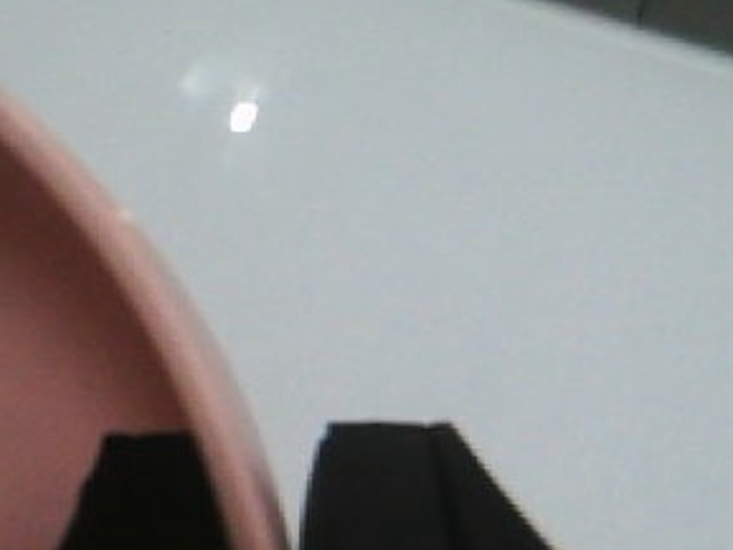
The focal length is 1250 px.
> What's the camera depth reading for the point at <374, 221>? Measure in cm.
51.9
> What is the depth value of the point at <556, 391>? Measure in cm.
45.1
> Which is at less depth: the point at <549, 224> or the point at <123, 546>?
point at <123, 546>
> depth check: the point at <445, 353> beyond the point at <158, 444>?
yes
